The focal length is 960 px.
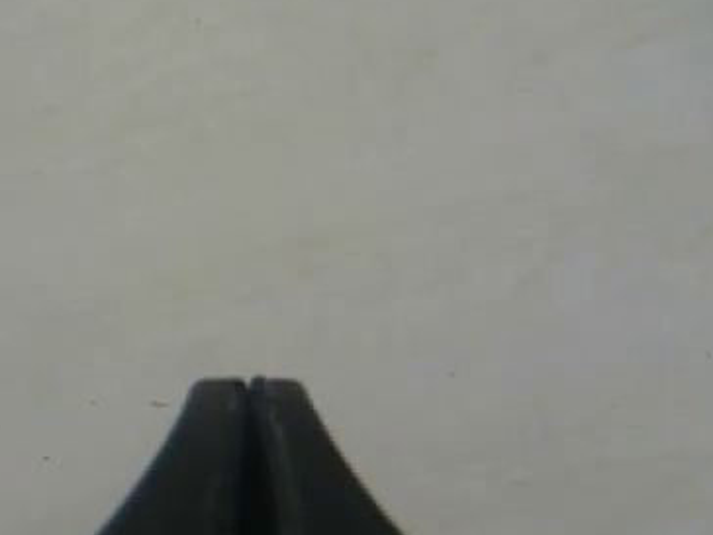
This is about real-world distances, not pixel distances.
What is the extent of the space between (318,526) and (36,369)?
19.0cm

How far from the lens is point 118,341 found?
25.7cm

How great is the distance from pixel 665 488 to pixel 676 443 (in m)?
0.01

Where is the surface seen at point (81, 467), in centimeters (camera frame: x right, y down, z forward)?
(-7.5, 5.4, 26.0)

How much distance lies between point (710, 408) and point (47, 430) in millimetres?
176

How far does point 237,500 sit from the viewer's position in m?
0.09

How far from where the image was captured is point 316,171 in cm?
25.6

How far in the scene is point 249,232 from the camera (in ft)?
0.84

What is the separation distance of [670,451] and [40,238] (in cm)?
17.7

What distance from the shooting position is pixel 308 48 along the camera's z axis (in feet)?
0.83

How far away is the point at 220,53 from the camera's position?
0.25 metres

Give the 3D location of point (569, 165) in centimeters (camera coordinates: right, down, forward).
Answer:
(5.6, -2.7, 26.2)

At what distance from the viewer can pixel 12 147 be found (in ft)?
0.82

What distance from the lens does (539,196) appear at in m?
0.26

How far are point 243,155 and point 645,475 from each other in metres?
0.14

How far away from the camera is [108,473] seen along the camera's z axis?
26.1cm

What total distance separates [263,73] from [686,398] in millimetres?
141

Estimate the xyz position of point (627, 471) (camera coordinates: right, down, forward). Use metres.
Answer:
(0.071, 0.053, 0.272)
